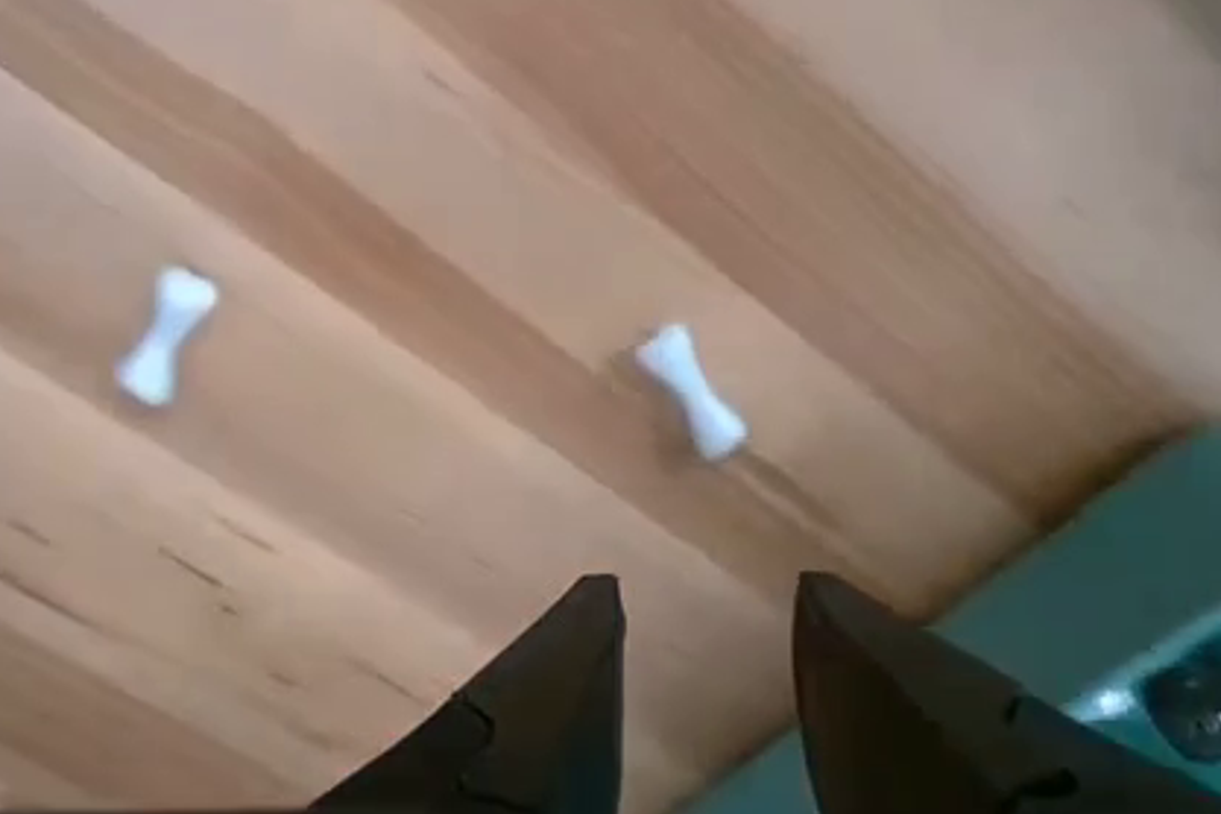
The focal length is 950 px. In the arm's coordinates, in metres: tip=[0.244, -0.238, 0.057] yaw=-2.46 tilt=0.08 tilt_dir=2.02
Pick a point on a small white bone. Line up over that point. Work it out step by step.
Small white bone: pixel (666, 352)
Where the gripper would land: (697, 400)
Gap right in the image ≈ -0.006 m
Gap up in the image ≈ 0.009 m
Image right, in the arm's axes = (cos(yaw), sin(yaw)) = (cos(-2.46), sin(-2.46)) = (-0.777, -0.630)
Image up, in the arm's axes = (-sin(yaw), cos(yaw)) = (0.630, -0.777)
Move = gap right × image right + gap up × image up = -0.006 × (-0.777, -0.630) + 0.009 × (0.630, -0.777) = (0.010, -0.003) m
Goal = tip + move = (0.244, -0.238) + (0.010, -0.003) = (0.254, -0.241) m
Length of the move = √(0.010² + (-0.003)²) = 0.010 m
Already lined up (within 0.02 m)? 0.010 < 0.02, so yes
